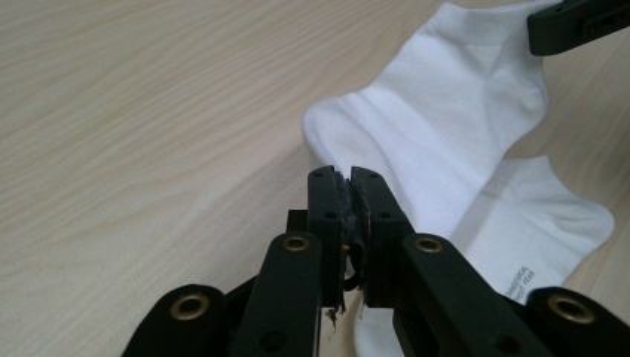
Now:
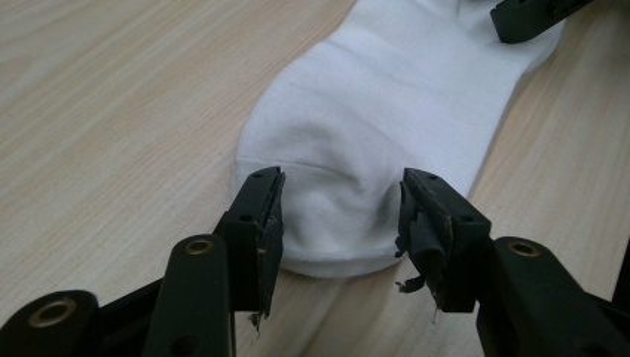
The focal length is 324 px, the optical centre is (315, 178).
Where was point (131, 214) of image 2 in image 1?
hidden
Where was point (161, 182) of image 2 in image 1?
hidden
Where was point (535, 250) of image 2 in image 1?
on the gripper
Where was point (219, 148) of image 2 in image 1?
hidden
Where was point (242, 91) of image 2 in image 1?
hidden
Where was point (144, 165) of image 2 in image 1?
hidden
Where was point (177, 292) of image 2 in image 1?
on the gripper
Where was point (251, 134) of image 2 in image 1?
hidden
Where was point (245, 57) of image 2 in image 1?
hidden
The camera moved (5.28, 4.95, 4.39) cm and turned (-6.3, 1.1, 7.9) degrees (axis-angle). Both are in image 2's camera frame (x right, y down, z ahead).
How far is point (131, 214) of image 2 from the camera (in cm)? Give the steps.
In image 1: hidden, so can't triangulate
Depth ~ 11.2 cm
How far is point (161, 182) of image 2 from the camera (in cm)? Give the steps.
In image 1: hidden, so can't triangulate
Depth ~ 11.8 cm
